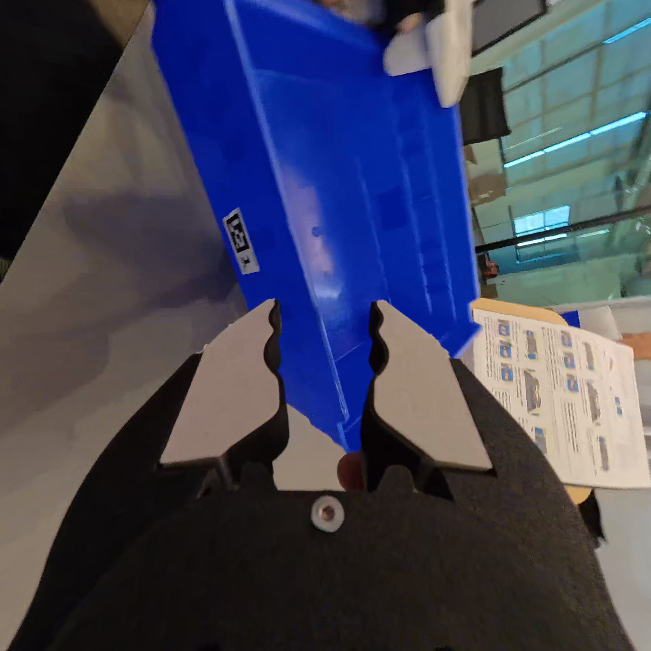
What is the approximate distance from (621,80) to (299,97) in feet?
22.632

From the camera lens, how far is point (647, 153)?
13.992ft

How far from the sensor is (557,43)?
381.5cm

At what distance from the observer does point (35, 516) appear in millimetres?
172

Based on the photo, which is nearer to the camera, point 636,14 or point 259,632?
point 259,632

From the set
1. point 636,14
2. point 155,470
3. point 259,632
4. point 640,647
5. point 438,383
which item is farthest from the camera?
point 636,14

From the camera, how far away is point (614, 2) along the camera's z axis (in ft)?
11.022

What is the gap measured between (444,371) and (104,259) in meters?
0.253

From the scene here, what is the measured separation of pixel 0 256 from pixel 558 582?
0.310 m

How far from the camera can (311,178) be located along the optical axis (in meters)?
0.251

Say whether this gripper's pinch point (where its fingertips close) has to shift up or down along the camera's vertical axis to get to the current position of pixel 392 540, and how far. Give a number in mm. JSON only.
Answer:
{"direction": "down", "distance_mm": 47}

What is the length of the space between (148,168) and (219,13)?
0.173m

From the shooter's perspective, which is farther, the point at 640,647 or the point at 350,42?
the point at 640,647

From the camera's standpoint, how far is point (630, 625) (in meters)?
2.797

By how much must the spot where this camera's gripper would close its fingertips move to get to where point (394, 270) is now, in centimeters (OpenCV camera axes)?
(8.0, -5.4, 17.8)

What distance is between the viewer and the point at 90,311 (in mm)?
203

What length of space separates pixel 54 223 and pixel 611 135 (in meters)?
7.541

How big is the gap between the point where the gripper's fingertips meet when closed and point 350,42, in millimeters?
222

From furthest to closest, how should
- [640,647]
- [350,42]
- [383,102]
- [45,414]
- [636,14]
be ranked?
1. [636,14]
2. [640,647]
3. [383,102]
4. [350,42]
5. [45,414]

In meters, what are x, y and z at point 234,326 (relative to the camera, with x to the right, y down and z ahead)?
(-0.035, 0.000, 0.104)

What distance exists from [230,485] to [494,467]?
0.061 meters

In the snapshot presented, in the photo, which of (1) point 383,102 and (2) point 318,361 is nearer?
(2) point 318,361

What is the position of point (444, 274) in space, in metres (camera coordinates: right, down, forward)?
(0.126, -0.054, 0.289)

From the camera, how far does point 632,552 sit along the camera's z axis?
2.923 metres

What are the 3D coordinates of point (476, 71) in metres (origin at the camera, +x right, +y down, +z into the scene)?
(2.250, -3.794, 4.078)

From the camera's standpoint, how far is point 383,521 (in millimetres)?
48

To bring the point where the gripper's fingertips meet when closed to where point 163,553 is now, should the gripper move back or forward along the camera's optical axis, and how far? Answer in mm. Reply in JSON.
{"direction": "back", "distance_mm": 99}
